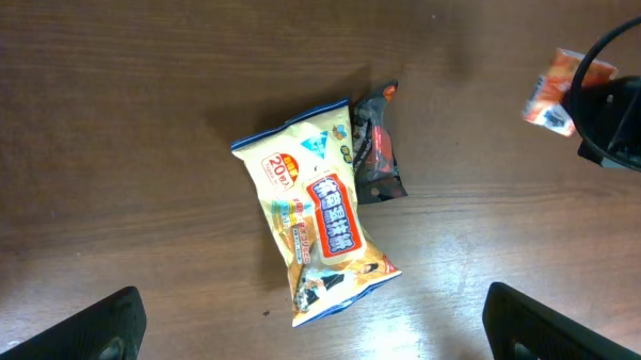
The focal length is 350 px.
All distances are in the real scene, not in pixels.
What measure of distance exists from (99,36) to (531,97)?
0.437 metres

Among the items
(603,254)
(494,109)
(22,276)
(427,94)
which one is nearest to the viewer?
(22,276)

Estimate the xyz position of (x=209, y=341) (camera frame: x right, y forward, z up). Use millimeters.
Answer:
(-126, 388, -183)

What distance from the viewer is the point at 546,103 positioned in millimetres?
359

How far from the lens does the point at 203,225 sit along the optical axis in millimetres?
371

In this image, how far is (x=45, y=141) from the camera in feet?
1.057

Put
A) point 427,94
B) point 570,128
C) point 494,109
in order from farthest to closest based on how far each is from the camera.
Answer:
point 494,109
point 427,94
point 570,128

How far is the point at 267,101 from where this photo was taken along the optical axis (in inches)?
14.67

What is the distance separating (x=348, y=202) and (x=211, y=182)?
0.146 meters

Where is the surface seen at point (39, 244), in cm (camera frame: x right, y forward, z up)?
(-27.4, 33.1, -6.3)

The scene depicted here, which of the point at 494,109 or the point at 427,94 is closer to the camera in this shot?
the point at 427,94

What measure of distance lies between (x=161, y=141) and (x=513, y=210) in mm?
456

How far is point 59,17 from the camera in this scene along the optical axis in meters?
0.314

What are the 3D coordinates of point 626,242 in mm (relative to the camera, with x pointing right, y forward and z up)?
(484, 547, -99)

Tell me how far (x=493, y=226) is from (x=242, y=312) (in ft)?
1.138

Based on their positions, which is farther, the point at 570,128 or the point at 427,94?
the point at 427,94

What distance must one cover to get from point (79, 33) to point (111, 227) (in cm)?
18.8

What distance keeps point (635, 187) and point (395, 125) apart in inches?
16.70

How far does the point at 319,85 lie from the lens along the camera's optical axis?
386 mm

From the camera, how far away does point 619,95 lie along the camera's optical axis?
0.862ft

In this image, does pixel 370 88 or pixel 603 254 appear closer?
pixel 370 88

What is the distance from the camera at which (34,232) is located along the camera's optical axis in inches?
12.93

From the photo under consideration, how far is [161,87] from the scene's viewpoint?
344mm
